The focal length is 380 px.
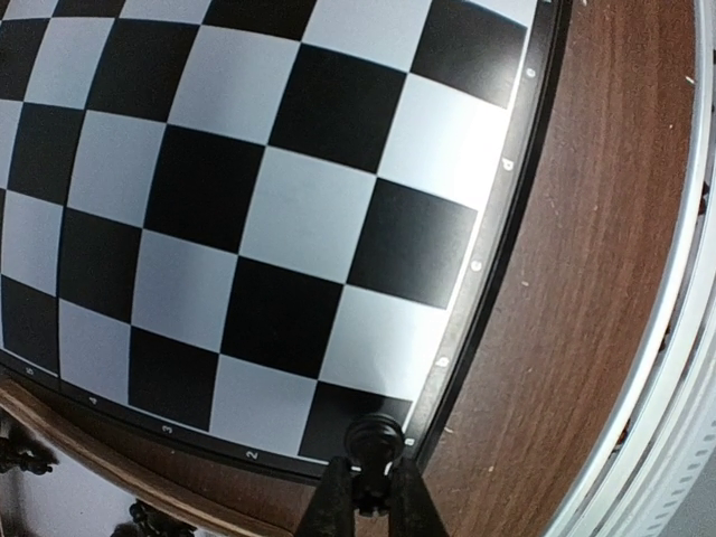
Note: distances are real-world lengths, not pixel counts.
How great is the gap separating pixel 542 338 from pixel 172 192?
0.138 metres

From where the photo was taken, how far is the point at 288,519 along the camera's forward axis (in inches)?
5.70

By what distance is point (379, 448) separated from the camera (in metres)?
0.096

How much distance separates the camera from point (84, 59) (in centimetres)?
8.3

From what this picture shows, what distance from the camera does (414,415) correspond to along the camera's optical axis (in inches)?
4.66

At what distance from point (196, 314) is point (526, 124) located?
115 mm

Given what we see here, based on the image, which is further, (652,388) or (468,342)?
(652,388)

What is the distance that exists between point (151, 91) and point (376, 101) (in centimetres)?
6.7

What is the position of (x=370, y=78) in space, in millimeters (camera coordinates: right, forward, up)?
(1, 95, 56)

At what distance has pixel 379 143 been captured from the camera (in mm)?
99

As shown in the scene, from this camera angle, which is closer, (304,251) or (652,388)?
(304,251)

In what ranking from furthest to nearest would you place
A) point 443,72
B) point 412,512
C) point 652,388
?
point 652,388 > point 443,72 > point 412,512

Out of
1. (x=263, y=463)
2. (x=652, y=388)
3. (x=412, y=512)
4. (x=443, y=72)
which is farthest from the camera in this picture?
(x=652, y=388)

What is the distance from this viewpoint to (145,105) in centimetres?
9.0

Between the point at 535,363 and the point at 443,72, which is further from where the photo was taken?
the point at 535,363

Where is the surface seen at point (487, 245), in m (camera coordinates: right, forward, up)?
(0.035, 0.108, 0.010)

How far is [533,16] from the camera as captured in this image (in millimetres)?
93

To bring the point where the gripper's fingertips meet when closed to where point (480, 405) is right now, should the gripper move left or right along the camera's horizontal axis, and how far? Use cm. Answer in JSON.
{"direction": "right", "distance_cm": 4.3}

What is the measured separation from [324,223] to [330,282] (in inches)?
0.66

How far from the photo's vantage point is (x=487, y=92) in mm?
98

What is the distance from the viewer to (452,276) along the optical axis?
0.109 meters

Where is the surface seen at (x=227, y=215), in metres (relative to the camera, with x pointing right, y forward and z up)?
(-0.039, 0.100, 0.018)

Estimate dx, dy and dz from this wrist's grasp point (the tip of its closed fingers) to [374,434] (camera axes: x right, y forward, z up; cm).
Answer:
(0.1, 0.7, 0.9)

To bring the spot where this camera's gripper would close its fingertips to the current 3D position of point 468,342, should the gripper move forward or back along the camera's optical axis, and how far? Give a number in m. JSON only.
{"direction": "forward", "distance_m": 0.021}

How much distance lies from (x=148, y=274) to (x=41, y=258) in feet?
0.151

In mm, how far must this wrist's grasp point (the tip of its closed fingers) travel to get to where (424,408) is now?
32

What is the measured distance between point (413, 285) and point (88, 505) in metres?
0.201
